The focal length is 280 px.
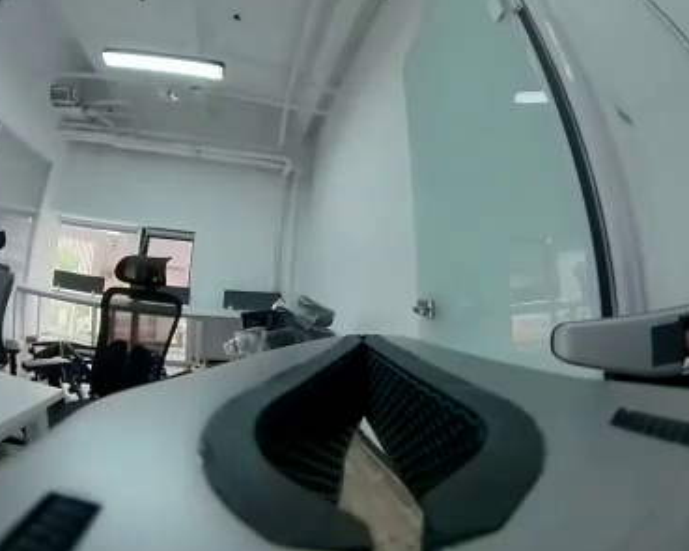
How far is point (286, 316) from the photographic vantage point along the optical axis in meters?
2.21

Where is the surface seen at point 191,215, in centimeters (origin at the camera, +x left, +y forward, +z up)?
(217.7, 370.3, 75.8)

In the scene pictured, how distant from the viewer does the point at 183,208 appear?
3672 mm

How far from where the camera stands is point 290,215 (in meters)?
4.12

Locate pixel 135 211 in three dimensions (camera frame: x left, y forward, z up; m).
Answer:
(2.969, 3.466, 0.742)

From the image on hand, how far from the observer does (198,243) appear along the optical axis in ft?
12.25

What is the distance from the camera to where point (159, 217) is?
11.725 ft

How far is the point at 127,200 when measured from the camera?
134.66 inches

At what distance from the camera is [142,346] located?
1.26 m

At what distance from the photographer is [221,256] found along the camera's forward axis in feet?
12.52

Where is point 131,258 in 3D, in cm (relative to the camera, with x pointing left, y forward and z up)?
(109.9, 130.3, 3.4)

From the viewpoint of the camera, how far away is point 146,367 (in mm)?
1236
